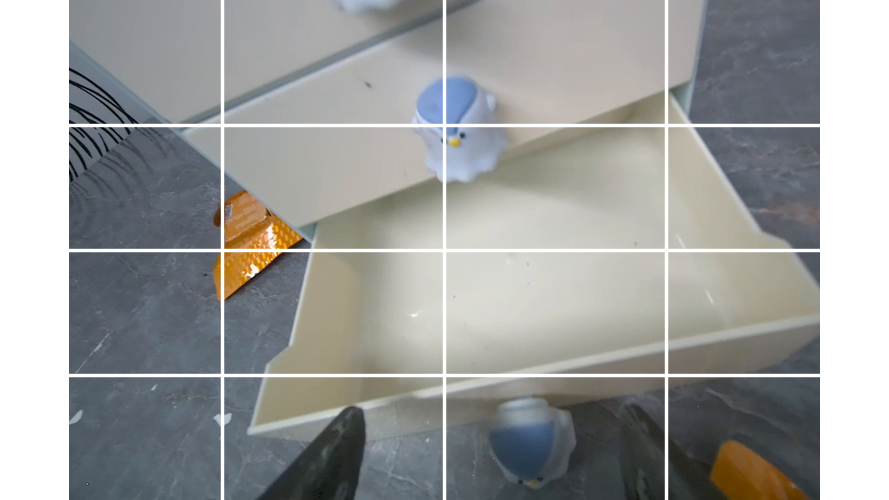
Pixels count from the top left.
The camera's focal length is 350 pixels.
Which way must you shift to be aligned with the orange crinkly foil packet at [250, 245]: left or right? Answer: left
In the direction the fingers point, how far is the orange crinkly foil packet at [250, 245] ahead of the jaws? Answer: roughly 0.131 m
